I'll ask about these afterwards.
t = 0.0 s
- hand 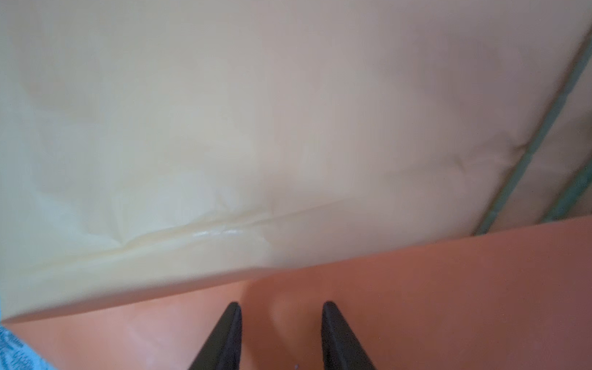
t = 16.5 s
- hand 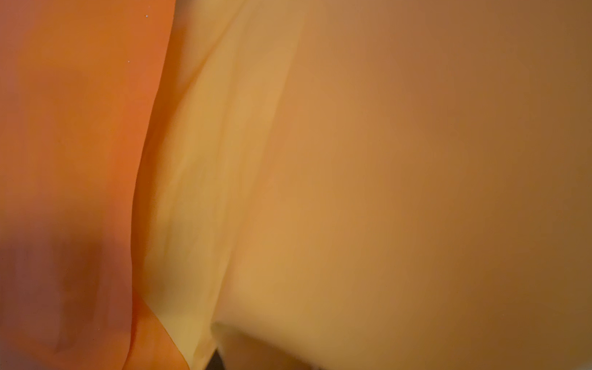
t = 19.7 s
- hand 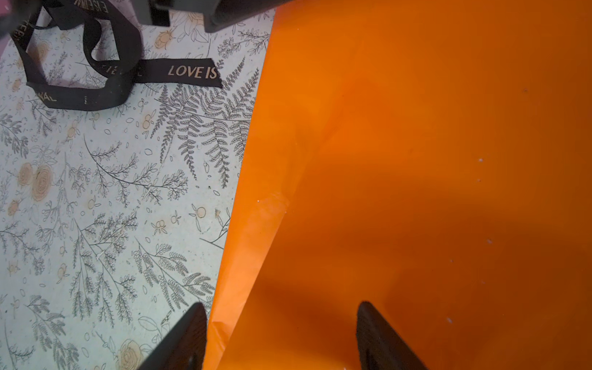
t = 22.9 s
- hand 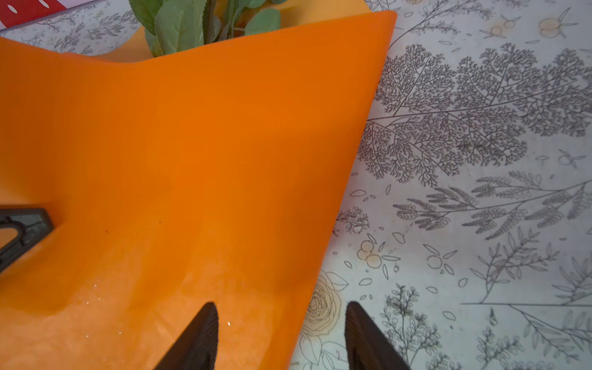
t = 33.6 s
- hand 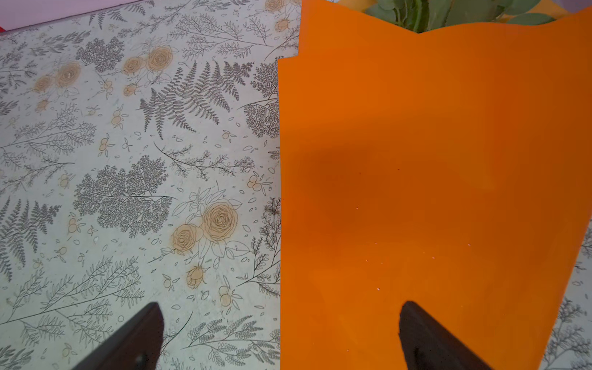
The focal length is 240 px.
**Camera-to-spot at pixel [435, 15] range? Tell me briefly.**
0.243 m.

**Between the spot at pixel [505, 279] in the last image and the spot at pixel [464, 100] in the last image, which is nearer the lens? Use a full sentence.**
The closer one is the spot at pixel [505, 279] in the last image.

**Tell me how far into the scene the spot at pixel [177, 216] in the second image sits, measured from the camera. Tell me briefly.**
Maybe 0.188 m.

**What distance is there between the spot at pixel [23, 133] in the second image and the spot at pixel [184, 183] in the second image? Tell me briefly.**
Somewhere around 0.151 m.

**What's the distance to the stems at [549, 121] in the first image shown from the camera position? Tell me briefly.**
Depth: 0.102 m.

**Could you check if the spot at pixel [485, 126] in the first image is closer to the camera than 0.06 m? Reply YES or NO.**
NO

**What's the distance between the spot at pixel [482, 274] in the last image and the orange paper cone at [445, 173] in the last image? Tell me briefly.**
0.076 m or so.

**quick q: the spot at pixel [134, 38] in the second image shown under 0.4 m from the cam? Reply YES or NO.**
YES

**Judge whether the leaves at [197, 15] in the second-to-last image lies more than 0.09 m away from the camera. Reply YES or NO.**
YES

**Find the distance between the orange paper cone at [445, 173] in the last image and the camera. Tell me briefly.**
0.217 m or so.

